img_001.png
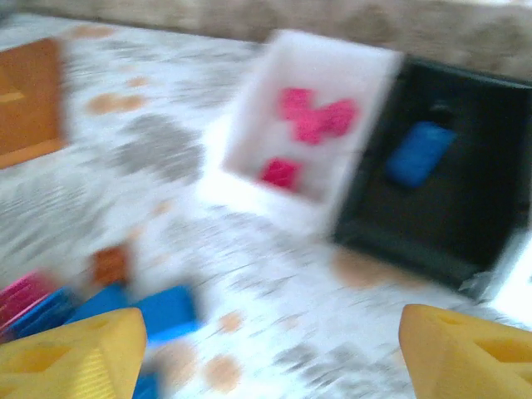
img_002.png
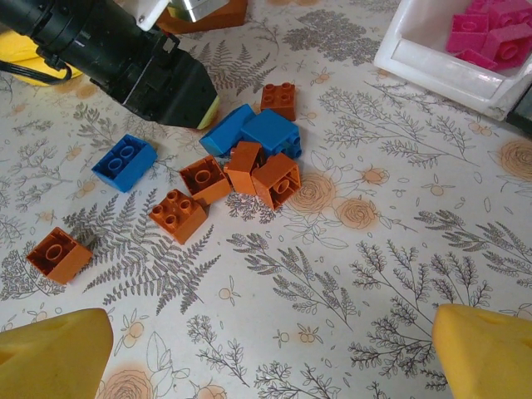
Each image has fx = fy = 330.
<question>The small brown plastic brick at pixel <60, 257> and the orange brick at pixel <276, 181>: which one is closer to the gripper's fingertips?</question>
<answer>The orange brick</answer>
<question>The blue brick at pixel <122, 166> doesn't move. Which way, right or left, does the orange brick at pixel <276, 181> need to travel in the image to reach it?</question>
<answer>Left</answer>
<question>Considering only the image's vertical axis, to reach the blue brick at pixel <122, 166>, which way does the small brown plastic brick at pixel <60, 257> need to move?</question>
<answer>Up</answer>
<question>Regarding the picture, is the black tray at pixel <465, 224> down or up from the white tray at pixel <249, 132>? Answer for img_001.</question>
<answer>Down</answer>
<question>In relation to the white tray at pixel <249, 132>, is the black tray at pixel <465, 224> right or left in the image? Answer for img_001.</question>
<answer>Right</answer>
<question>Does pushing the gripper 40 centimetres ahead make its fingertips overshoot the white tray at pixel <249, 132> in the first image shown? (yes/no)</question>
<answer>Yes</answer>
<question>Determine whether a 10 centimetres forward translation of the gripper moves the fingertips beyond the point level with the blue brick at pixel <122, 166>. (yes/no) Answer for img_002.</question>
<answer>No</answer>
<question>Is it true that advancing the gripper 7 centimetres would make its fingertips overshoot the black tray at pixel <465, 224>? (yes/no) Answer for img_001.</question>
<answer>No</answer>
